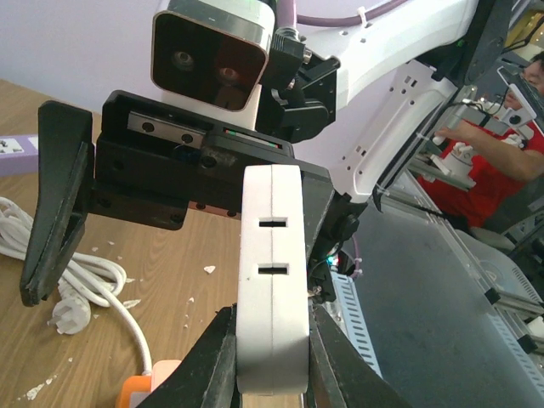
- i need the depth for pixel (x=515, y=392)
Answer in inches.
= 21.2
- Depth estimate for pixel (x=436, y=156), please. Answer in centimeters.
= 148.9
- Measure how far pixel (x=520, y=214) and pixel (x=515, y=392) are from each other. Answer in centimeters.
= 142.4
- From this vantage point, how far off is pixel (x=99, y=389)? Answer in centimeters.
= 30.2
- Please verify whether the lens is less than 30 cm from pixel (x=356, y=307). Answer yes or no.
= no
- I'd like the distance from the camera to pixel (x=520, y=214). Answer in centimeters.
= 164.8
